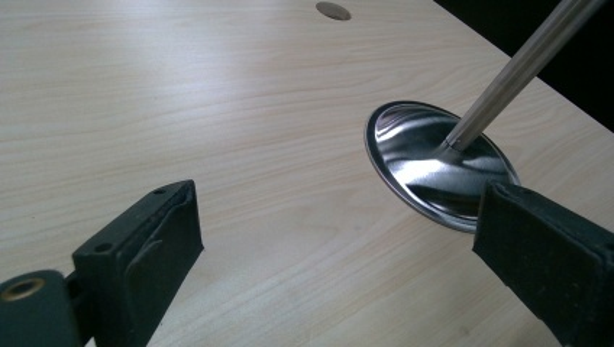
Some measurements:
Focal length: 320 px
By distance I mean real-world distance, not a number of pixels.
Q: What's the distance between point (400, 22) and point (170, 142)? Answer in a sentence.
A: I'd say 383 millimetres.
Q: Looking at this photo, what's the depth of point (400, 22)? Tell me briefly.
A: 451 millimetres or so.
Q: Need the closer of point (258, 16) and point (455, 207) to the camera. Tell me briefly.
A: point (455, 207)
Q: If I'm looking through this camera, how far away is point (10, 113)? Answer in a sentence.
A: That's 197 millimetres.
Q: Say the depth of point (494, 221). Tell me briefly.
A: Close to 80 millimetres.
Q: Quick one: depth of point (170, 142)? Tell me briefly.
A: Around 214 millimetres.
